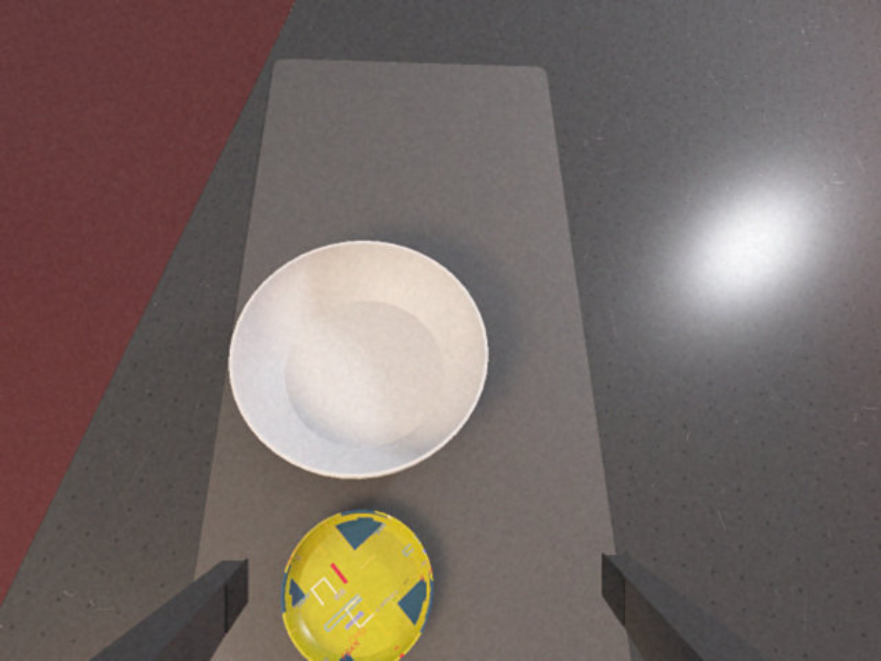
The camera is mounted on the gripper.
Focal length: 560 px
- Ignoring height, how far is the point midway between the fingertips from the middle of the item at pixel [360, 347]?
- 144 mm.
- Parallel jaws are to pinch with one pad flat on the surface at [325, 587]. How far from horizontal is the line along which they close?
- 90°.
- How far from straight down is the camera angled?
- 26°.
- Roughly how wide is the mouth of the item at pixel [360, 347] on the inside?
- 160 mm.
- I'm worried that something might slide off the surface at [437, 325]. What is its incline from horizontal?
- 37°.
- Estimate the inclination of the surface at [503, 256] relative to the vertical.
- 90°.
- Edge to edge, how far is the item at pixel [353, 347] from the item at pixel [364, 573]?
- 22 mm.
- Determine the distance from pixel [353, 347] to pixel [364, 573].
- 148 mm.
